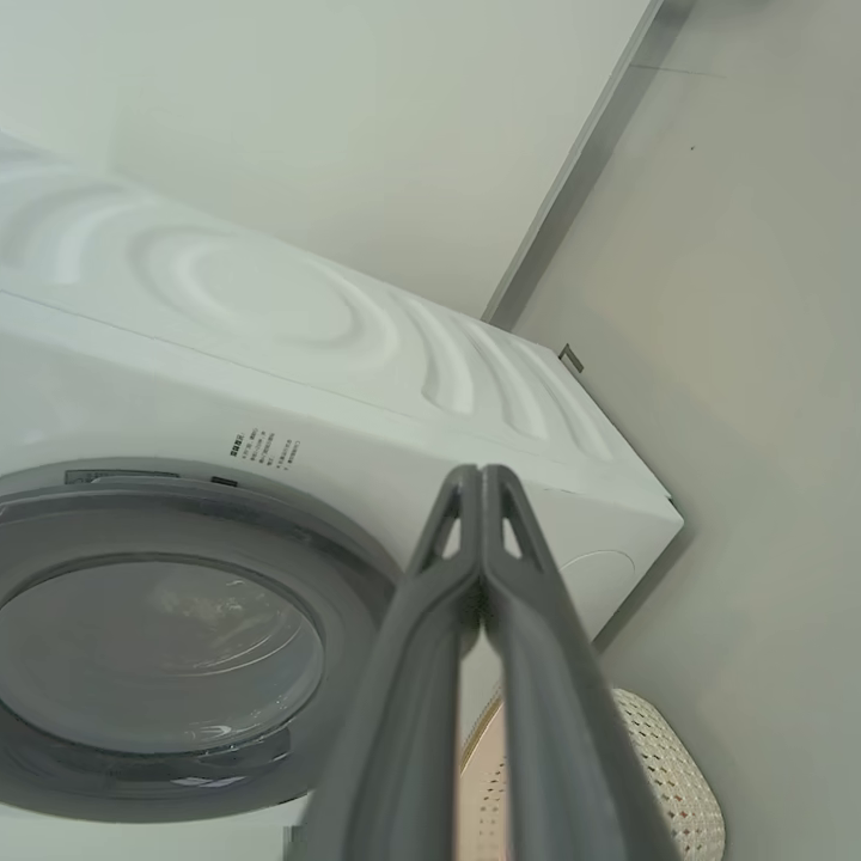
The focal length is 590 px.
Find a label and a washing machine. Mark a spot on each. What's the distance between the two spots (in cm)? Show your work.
Label: at (261, 446), depth ≈ 45.9 cm
Washing machine: at (85, 426), depth ≈ 42.3 cm
Offset across the image ≈ 11.7 cm
Depth offset = 45.9 - 42.3 = 3.6 cm
Distance = √(offset across the image² + depth offset²) = √(11.7² + 3.6²) = 12.2 cm
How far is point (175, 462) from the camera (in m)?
0.450
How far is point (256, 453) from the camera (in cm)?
46.0
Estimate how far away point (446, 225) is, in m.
1.019
